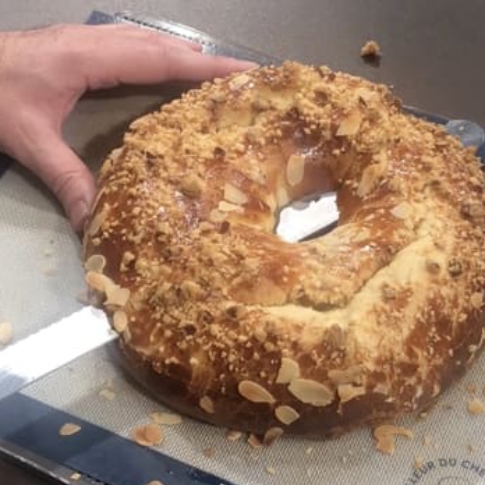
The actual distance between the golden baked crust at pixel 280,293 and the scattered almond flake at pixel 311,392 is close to 0.05 m.
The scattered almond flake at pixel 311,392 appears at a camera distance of 0.67 m.
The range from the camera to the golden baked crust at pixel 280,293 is 0.69 m.
